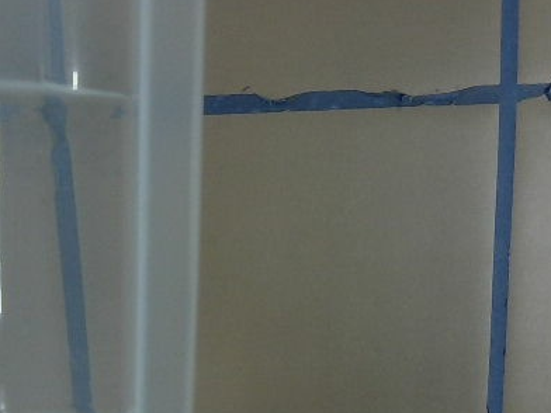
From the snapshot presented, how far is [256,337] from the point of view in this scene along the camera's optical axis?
14.32 inches

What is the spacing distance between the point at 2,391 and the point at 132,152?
5.87 inches

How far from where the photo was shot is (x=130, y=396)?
36.1 centimetres

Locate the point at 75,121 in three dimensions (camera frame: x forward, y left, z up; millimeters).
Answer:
(330, 102, 43)

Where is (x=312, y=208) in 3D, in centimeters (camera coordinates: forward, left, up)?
(35.4, -2.0, -0.1)

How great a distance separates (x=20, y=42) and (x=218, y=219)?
132 mm

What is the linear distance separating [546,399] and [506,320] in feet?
0.196

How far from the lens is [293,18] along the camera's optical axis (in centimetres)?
33.4

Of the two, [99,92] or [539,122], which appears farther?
[539,122]

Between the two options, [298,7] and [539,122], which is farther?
[539,122]

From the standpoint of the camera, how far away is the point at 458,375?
0.384 meters

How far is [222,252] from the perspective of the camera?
352 mm

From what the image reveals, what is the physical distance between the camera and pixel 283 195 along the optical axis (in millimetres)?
351

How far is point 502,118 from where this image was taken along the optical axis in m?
0.359

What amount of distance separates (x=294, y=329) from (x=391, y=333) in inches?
2.24

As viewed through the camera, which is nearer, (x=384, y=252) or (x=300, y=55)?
(x=300, y=55)

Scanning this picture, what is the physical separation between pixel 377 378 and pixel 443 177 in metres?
0.122

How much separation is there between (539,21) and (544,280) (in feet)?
0.481

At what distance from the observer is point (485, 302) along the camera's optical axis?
0.378m

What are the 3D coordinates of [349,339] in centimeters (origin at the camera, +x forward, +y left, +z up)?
(37.1, -4.2, -7.6)

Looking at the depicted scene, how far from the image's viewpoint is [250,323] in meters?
0.362
